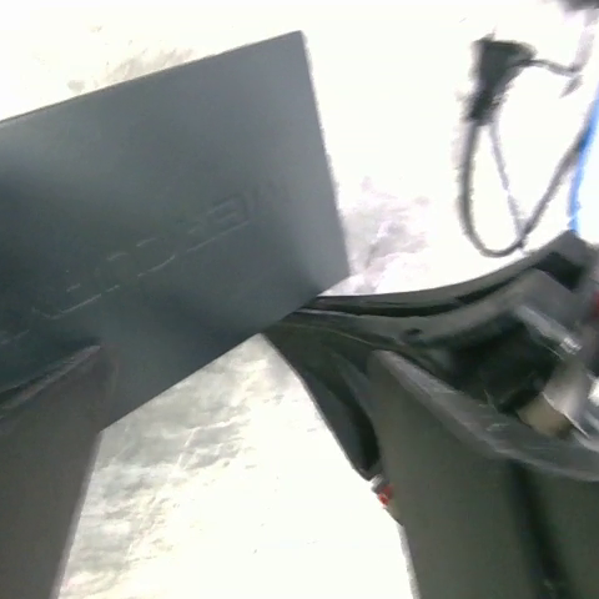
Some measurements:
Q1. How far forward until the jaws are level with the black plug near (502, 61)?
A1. Only counting the approach direction, the black plug near (502, 61) is forward of the fingertip plane by 17.9 centimetres.

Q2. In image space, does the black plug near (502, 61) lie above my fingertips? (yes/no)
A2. Yes.

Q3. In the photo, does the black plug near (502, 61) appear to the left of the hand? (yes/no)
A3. no

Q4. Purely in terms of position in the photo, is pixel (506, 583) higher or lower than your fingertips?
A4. In the photo, pixel (506, 583) appears lower than the fingertips.

